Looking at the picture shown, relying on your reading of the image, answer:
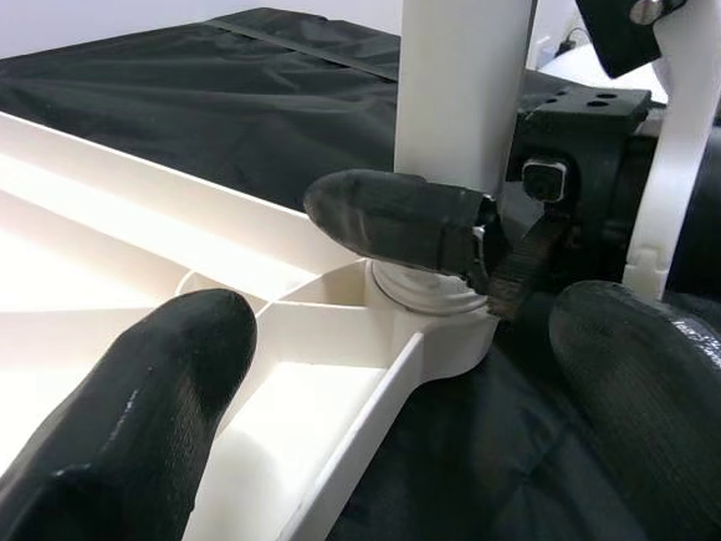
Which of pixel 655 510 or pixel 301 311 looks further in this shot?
pixel 301 311

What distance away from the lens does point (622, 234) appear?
0.403 ft

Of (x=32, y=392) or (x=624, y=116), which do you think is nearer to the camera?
(x=624, y=116)

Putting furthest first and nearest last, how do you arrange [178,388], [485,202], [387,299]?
[387,299], [485,202], [178,388]

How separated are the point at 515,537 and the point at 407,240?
84 mm

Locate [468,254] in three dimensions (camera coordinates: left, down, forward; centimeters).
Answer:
(-2.5, -0.4, 11.7)

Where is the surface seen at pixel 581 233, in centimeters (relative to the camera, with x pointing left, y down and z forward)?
(-5.6, -1.0, 13.0)

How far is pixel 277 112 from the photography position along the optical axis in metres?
0.349

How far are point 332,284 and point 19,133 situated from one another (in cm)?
19.3

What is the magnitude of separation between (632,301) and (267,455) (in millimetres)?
103

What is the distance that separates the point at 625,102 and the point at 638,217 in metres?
0.034

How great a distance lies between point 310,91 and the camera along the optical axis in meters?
0.394

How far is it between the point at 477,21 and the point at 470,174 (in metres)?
0.035

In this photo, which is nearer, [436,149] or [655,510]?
[655,510]

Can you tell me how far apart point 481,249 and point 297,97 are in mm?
302

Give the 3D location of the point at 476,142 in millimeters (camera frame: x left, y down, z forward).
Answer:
(-28, -31, 124)

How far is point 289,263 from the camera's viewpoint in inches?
7.82

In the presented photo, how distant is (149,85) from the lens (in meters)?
0.392

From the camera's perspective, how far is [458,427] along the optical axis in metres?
0.162

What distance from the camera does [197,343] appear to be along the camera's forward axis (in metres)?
0.075

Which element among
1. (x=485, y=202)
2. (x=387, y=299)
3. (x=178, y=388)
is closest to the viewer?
(x=178, y=388)

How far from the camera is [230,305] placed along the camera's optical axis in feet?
0.301

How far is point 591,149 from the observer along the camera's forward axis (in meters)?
0.122
